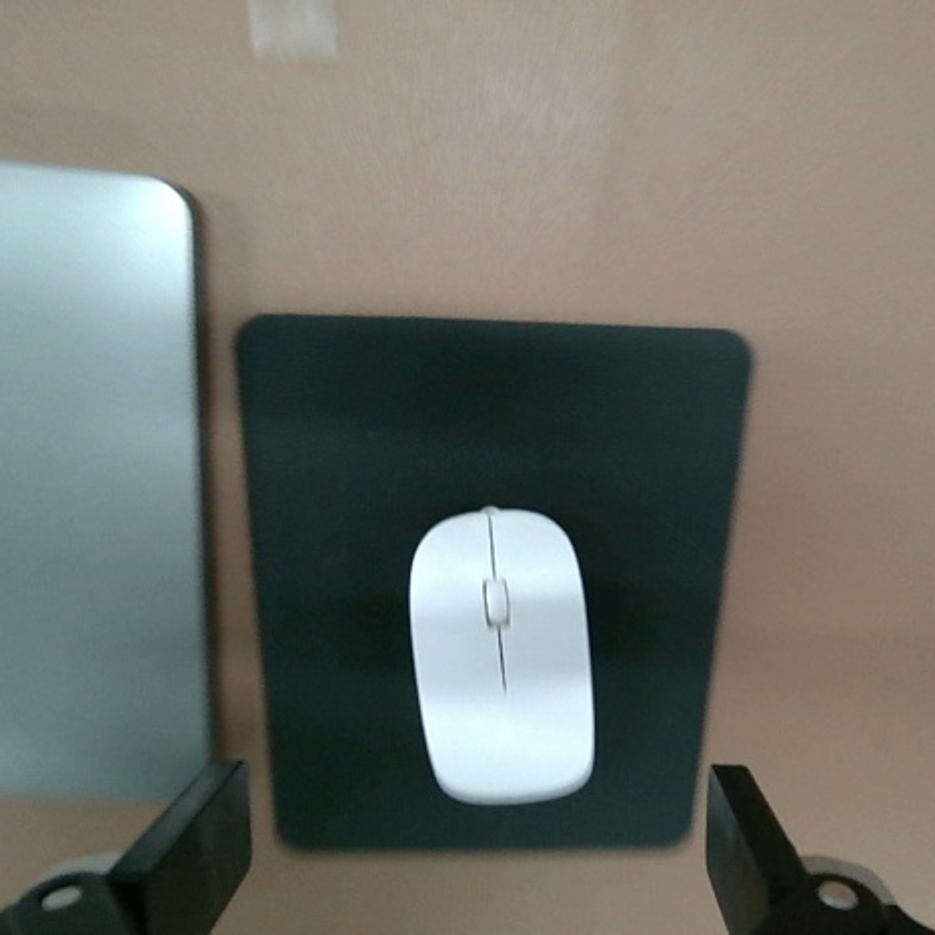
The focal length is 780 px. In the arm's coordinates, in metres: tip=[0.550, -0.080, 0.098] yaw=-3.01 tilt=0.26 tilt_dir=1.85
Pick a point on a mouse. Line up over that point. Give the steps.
Mouse: pixel (499, 653)
Spot straight below the gripper: (483, 596)
Gap right in the picture ≈ 0.004 m
Gap up in the picture ≈ -0.018 m
Picture right, in the arm's axes = (cos(yaw), sin(yaw)) = (cos(-3.01), sin(-3.01)) = (-0.991, -0.131)
Picture up, in the arm's axes = (-sin(yaw), cos(yaw)) = (0.131, -0.991)
Move = gap right × picture right + gap up × picture up = 0.004 × (-0.991, -0.131) + (-0.018) × (0.131, -0.991) = (-0.006, 0.017) m
Goal = tip + move = (0.550, -0.080) + (-0.006, 0.017) = (0.544, -0.063) m
Length of the move = √((-0.006)² + 0.017²) = 0.018 m
Lined up to begin with (within 0.02 m)? 0.018 < 0.02, so yes
